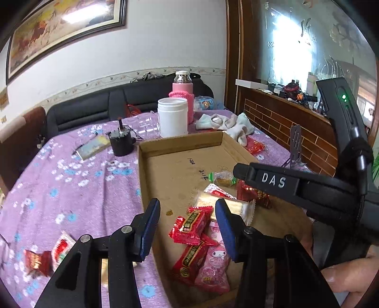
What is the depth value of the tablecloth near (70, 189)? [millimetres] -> 237 millimetres
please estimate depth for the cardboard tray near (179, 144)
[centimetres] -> 32.7 centimetres
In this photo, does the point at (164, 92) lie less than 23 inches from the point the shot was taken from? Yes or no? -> no
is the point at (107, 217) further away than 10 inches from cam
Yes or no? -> no
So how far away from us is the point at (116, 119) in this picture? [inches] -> 46.6 inches
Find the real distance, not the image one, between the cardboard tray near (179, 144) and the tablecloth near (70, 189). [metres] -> 0.271 metres
